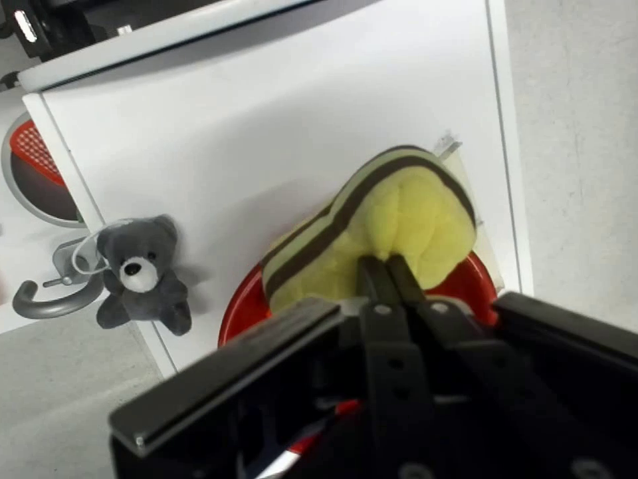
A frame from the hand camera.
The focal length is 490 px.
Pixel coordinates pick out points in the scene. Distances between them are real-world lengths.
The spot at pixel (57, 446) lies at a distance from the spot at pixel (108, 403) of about 21.8cm.
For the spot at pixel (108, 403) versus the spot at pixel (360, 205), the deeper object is the spot at pixel (108, 403).
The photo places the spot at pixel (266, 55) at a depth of 25.7cm.
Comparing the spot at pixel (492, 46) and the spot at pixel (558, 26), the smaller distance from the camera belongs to the spot at pixel (492, 46).
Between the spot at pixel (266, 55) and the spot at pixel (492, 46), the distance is 12.6cm.
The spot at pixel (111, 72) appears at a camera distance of 24.7cm.
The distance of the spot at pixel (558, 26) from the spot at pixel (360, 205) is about 118.2cm.
